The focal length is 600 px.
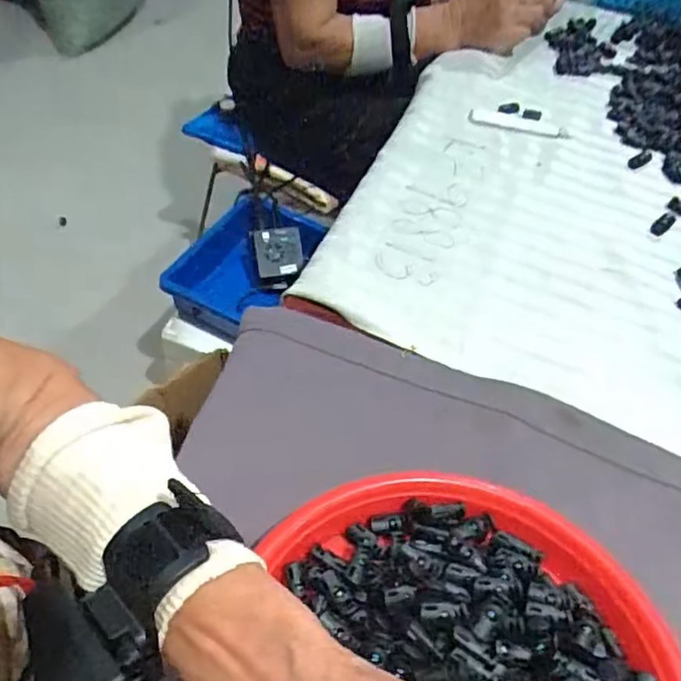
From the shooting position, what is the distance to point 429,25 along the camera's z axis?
83.2 cm

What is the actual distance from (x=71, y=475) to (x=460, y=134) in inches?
23.23

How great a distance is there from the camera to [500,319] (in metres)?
0.517

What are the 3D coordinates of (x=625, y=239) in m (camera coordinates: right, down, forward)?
(0.267, -0.091, 0.613)

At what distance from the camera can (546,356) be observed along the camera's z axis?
1.632 feet

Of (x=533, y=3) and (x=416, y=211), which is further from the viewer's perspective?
(x=533, y=3)

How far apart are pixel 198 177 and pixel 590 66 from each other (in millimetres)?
672

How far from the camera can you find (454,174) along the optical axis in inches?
25.27

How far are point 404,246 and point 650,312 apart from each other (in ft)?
0.714

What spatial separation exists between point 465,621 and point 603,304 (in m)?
0.332

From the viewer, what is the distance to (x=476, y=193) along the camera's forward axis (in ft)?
2.067

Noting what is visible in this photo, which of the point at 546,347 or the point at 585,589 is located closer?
the point at 585,589

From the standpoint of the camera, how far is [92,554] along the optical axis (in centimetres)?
23.8

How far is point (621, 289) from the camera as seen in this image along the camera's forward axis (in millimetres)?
564

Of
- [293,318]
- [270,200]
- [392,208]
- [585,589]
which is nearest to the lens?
[585,589]

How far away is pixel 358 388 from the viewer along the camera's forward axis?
1.525 feet

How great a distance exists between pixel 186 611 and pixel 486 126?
0.648 meters

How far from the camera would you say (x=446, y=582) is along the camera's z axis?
0.345m

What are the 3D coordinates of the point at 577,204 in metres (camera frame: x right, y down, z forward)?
(0.235, -0.132, 0.648)

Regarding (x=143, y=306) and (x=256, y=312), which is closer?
(x=256, y=312)

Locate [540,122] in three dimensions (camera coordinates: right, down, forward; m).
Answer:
(0.219, -0.238, 0.727)

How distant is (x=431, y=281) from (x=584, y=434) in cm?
18.4

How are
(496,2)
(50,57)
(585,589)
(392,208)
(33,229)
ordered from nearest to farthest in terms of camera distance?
1. (585,589)
2. (392,208)
3. (496,2)
4. (50,57)
5. (33,229)
